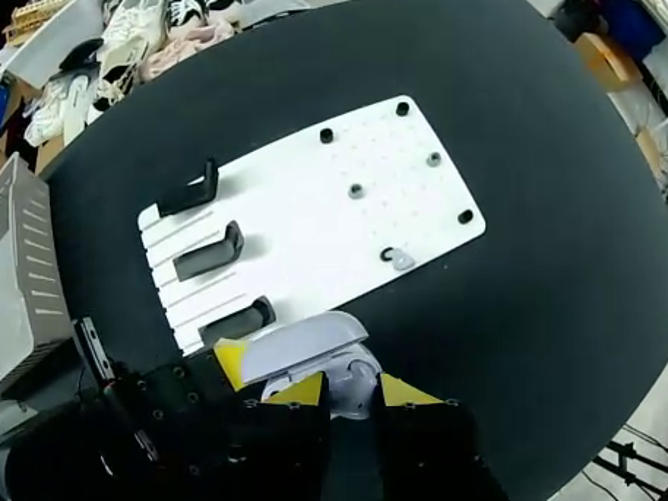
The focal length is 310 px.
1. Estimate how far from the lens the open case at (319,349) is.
10 centimetres.
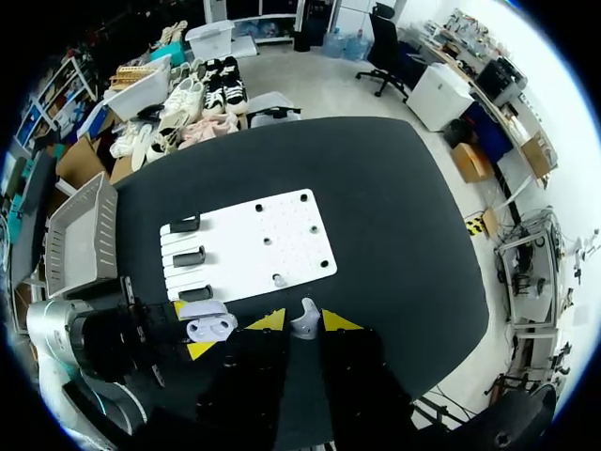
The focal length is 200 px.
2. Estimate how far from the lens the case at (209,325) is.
16 centimetres.
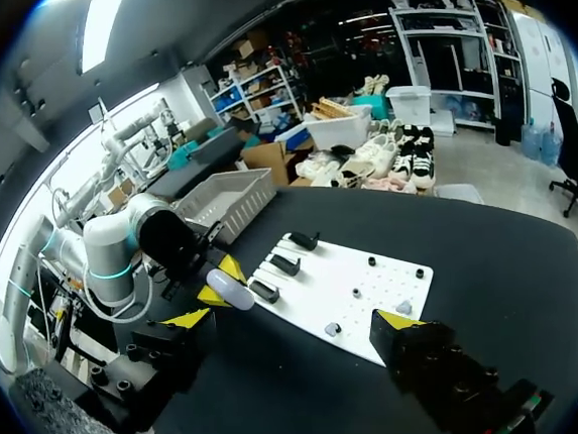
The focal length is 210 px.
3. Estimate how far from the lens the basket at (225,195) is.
79 centimetres.
